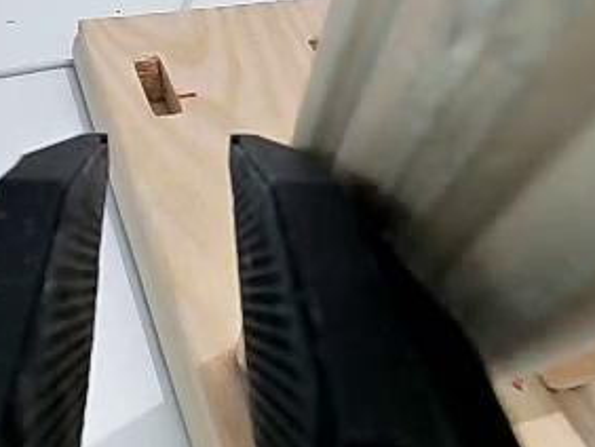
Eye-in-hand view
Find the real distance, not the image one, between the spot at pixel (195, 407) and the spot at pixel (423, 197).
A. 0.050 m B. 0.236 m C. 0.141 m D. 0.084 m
C. 0.141 m
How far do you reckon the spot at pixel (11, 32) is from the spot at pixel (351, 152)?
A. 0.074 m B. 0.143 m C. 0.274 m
C. 0.274 m
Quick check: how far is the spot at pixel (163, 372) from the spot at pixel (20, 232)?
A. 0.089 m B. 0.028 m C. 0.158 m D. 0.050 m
C. 0.158 m
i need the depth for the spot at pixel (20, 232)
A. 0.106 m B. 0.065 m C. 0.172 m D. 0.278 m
B. 0.065 m
